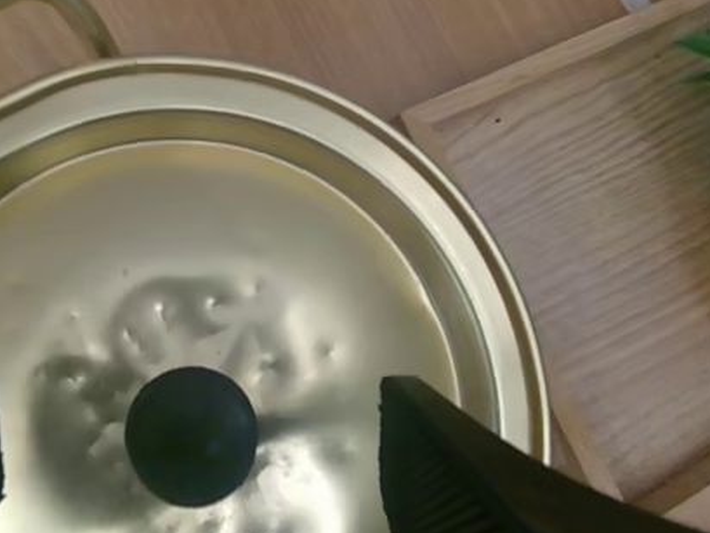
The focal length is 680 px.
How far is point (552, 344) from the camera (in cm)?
23.4
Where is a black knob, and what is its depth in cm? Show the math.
Location: (191, 433)
Opposite edges: (191, 367), (191, 507)
Apparent size = 507 - 367 = 140 px
Actual size ≈ 2.6 cm
Depth = focal length × actual size / apparent size = 680 × 2.6 / 140 = 12.6 cm
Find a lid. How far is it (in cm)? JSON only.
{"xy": [164, 240], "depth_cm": 15.5}
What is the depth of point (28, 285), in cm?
15.0
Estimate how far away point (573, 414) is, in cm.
21.6
